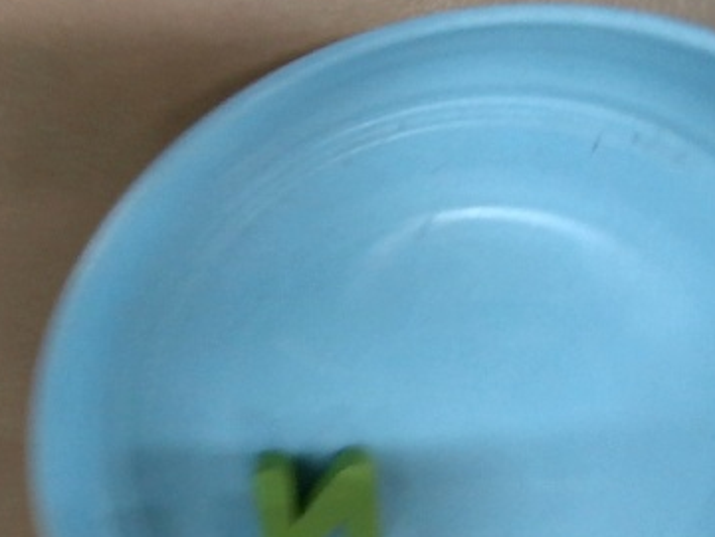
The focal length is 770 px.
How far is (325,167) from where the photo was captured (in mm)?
162

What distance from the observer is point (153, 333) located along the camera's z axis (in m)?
0.168

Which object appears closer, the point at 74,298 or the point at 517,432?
the point at 74,298

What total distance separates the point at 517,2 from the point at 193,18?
2.58 inches

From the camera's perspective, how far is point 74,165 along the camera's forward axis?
16.7cm

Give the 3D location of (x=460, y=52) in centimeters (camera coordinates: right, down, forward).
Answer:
(1.9, -3.9, 14.8)

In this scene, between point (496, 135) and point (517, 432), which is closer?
point (496, 135)

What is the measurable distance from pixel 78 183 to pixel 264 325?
0.170ft

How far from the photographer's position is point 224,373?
0.176m

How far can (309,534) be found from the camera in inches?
7.09

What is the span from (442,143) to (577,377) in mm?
63

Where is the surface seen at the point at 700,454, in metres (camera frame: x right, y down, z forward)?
(0.082, 0.045, 0.186)

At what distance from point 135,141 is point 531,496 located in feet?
0.412

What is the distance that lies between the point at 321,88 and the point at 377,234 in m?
0.037

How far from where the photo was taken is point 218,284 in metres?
0.169

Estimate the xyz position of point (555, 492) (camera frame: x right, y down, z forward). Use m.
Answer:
(0.049, 0.055, 0.188)

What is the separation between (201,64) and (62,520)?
10.4 cm

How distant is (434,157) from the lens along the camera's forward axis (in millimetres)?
164

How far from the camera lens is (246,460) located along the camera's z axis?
18.3 centimetres

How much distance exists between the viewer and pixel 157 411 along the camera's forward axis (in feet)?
0.572

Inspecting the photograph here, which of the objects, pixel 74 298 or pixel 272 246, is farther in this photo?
pixel 272 246
